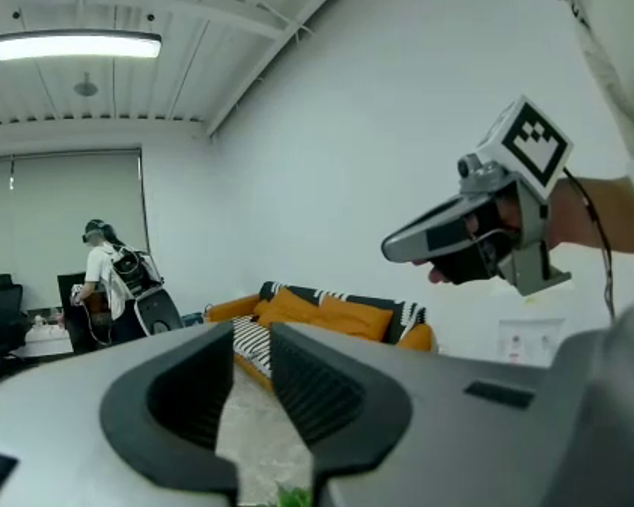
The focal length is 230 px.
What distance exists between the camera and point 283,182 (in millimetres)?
2020

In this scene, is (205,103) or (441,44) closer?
(441,44)

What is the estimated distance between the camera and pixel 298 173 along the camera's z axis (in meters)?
1.86

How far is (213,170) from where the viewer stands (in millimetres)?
2899

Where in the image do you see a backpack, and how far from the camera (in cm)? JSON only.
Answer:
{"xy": [130, 270], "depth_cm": 128.4}

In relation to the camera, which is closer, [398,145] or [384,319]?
[398,145]

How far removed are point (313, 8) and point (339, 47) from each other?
381mm

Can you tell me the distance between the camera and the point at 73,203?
5.760 ft

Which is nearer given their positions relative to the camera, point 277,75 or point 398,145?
point 398,145

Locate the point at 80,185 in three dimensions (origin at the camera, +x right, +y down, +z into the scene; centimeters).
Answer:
(-295.1, -75.5, 180.3)

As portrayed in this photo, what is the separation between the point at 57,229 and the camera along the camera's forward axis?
5.381ft

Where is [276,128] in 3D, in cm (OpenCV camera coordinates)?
(-34.7, -118.9, 193.6)

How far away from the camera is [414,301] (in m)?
1.42

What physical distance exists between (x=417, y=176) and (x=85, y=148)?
361.7cm

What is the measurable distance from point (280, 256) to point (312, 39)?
2.00 m

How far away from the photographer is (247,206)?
100.39 inches

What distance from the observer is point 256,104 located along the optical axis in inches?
80.98

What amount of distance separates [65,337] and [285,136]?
343.7cm
